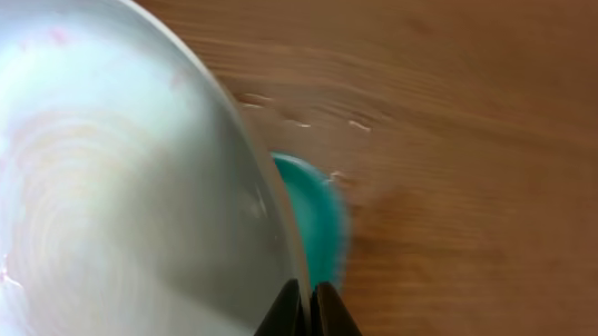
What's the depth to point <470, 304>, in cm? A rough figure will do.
26 centimetres
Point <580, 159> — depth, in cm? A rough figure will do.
27 centimetres
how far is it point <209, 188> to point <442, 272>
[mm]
209 millimetres
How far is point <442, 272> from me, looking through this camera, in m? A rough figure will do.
0.26 metres
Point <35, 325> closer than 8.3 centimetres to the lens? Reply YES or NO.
NO
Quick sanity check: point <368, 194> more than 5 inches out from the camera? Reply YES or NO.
YES
